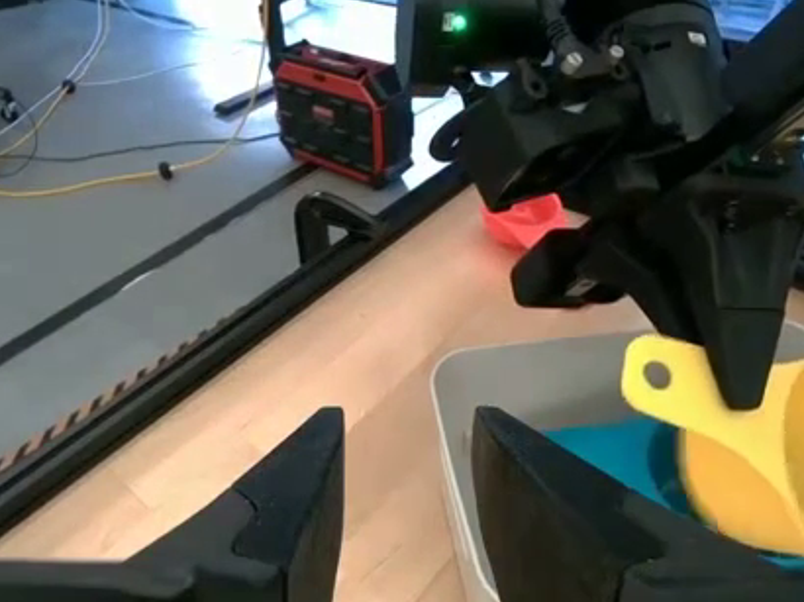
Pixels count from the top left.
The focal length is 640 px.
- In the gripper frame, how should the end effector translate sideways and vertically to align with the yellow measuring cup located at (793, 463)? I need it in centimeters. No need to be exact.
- It's 16 centimeters to the right and 8 centimeters down in the gripper's frame.
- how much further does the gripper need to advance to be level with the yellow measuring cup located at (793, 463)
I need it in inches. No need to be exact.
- It's 5 inches.
